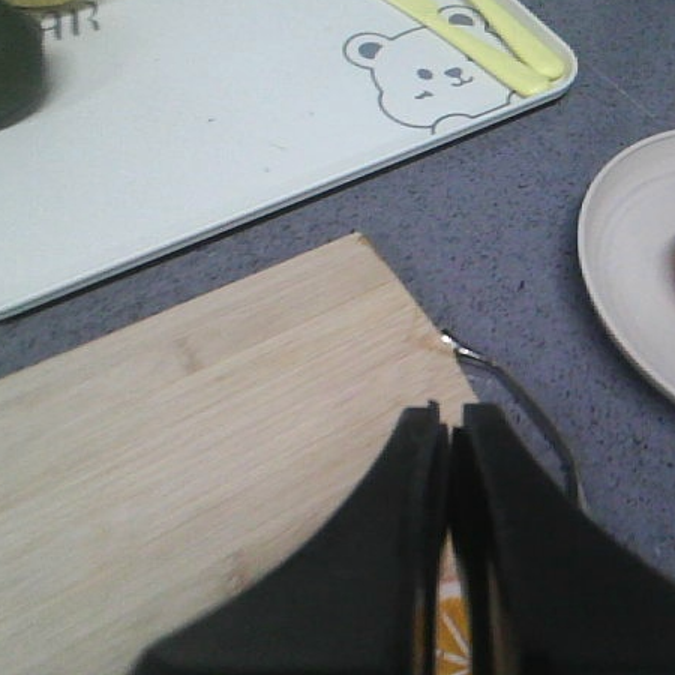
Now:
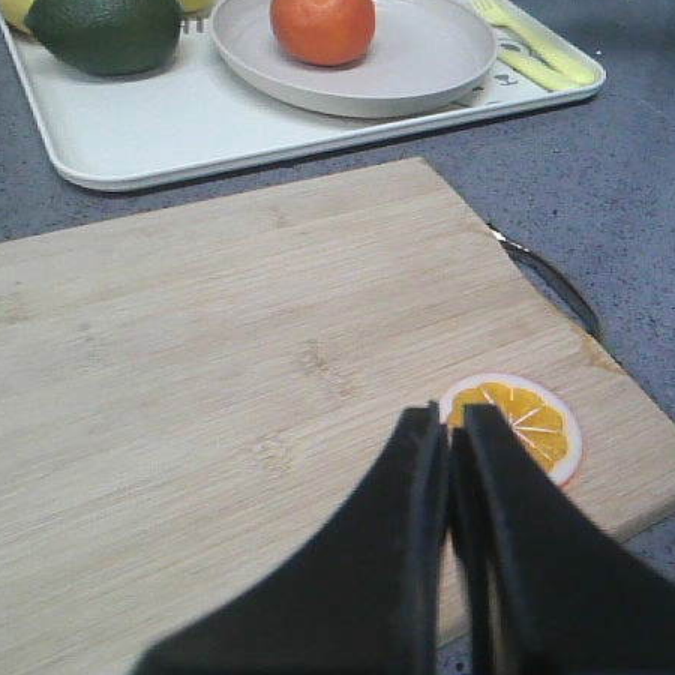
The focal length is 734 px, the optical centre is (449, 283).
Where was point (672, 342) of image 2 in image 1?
[658, 472]
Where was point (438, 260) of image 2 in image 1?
[385, 399]
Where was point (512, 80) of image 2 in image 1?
[466, 76]
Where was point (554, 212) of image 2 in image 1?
[520, 284]
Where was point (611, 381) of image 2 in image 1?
hidden
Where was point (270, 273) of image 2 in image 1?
[183, 450]
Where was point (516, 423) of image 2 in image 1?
hidden
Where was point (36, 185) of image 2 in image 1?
out of view
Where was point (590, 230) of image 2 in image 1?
[562, 307]
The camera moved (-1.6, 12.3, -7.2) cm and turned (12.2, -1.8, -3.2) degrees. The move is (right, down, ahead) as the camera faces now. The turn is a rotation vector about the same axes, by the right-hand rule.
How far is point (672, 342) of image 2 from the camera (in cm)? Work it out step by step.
Match in image 1: (658, 472)
Lens distortion: small
Without the rotation = (658, 472) rotated by (-12.2, 1.8, 3.2) degrees = (686, 668)
Parallax in y = 668 - 342 = 326 px
Pixels from centre = 668 - 283 = 385 px
Depth = (focal length * move down - pixels from centre * move ahead) / parallax = (734 * 12.3 - 385 * (-7.2)) / 326 = (9028.2 - (-2772)) / 326 = 11800.2 / 326 = 36.2 cm
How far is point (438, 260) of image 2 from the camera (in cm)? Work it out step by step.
Match in image 1: (385, 399)
Lens distortion: small
Without the rotation = (385, 399) rotated by (-12.2, 1.8, 3.2) degrees = (394, 563)
Parallax in y = 563 - 260 = 303 px
Pixels from centre = 563 - 283 = 280 px
Depth = (focal length * move down - pixels from centre * move ahead) / parallax = (734 * 12.3 - 280 * (-7.2)) / 303 = (9028.2 - (-2016)) / 303 = 11044.2 / 303 = 36.4 cm
